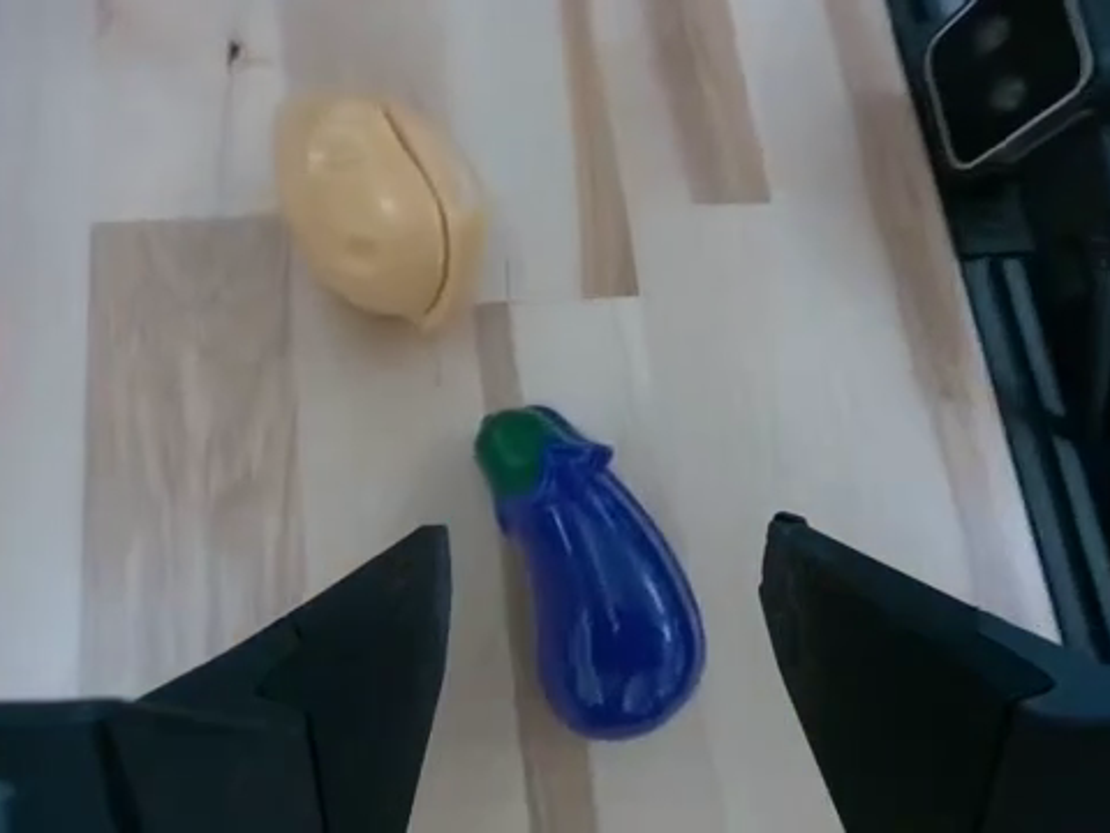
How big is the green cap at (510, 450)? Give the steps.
Actual size ≈ 2.0 cm
Edge pixels: (493, 490), (530, 407)
Size in pixels = √((530 − 493)² + (490 − 407)²) = 91 px
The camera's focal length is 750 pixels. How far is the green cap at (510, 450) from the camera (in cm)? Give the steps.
Depth = focal length × actual size ÷ size in pixels = 750 × 2.0 ÷ 91 = 16.5 cm
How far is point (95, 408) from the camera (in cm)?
17.1
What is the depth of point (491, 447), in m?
0.169
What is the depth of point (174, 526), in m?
0.167
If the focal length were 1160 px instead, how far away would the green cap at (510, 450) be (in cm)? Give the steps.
Depth = focal length × actual size ÷ size in pixels = 1160 × 2.0 ÷ 91 = 25.5 cm
